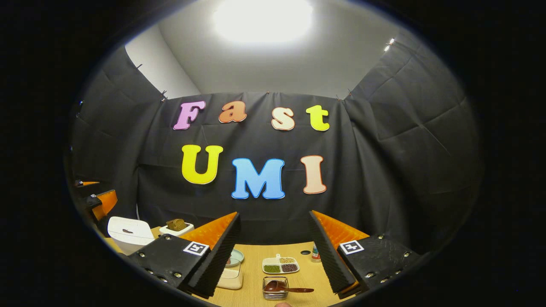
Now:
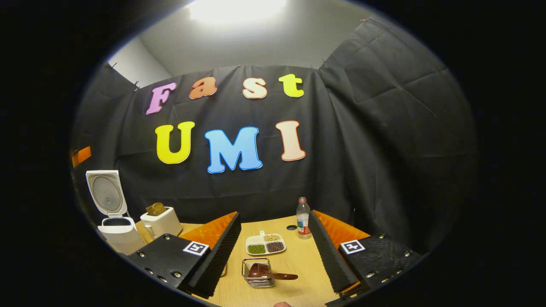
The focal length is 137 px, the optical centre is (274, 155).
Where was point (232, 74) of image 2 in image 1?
[261, 101]
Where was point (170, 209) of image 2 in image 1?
[191, 225]
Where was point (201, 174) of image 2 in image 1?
[224, 197]
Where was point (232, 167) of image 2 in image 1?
[255, 195]
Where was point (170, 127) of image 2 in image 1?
[198, 148]
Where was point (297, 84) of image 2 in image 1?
[324, 117]
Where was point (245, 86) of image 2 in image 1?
[274, 116]
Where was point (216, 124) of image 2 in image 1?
[244, 152]
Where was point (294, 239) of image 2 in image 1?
[307, 262]
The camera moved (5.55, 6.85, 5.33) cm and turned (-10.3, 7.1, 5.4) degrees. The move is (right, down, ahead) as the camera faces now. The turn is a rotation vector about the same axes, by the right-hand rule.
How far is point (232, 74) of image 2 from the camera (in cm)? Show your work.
In image 1: (261, 101)
Lens distortion: too large to triangulate
Depth by eye ≈ 89.6 cm
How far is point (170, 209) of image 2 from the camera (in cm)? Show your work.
In image 1: (191, 225)
Lens distortion: too large to triangulate
Depth by eye ≈ 50.7 cm
